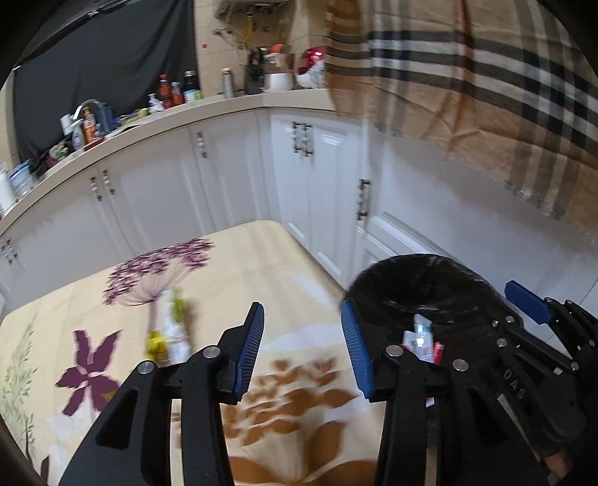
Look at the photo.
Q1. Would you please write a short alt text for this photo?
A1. A robot gripper reaches over a floral-patterned surface beside a black-lined bin, with white cabinets behind.

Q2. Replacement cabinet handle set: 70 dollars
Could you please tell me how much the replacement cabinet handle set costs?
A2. The replacement cabinet handle set costs 70 dollars.

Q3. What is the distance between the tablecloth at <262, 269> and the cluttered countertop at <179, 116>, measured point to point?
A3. Close to 32.1 inches.

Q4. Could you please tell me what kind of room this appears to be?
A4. A kitchen.

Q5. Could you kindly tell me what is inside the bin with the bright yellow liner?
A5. The liner is black; it holds some small pieces of rubbish.

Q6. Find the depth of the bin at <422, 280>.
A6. 14.1 inches, roughly.

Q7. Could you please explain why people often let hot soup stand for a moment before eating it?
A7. They let it cool a little so that it doesn't burn their mouth.

